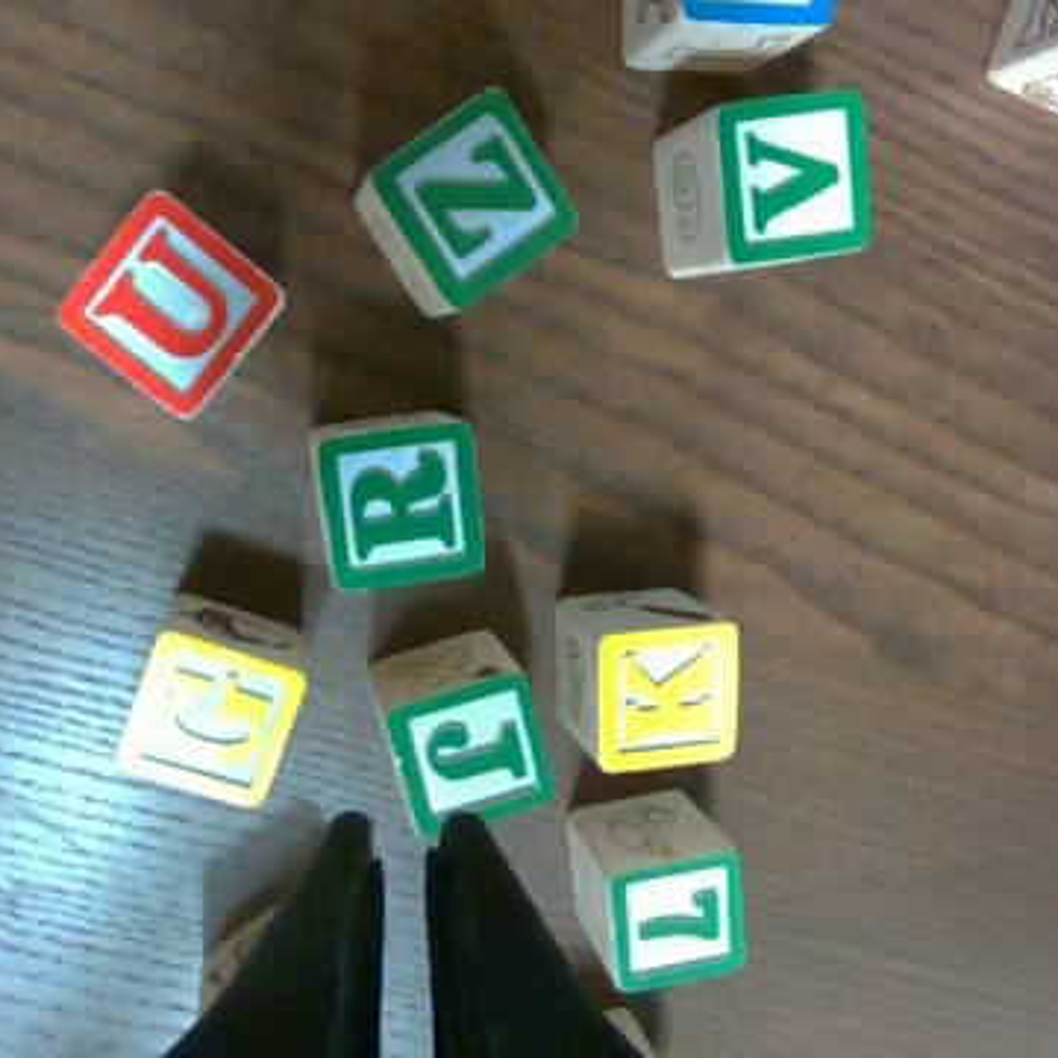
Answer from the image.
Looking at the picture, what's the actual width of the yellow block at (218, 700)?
About 0.029 m
